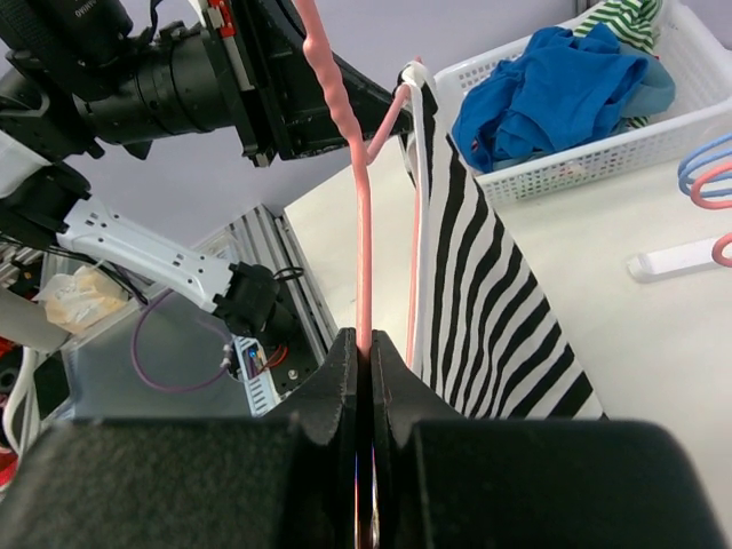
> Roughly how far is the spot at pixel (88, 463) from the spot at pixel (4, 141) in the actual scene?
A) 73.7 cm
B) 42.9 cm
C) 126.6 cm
B) 42.9 cm
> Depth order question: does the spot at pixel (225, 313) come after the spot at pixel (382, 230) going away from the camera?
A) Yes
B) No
B) No
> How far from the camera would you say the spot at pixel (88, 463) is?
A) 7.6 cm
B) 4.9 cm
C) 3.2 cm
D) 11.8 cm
C) 3.2 cm
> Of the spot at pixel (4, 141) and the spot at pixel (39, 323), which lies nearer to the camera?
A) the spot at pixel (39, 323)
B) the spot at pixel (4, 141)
B) the spot at pixel (4, 141)
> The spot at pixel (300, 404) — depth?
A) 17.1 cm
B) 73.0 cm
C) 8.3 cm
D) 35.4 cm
C) 8.3 cm
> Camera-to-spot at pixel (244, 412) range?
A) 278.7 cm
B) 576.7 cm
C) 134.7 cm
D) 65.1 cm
D) 65.1 cm
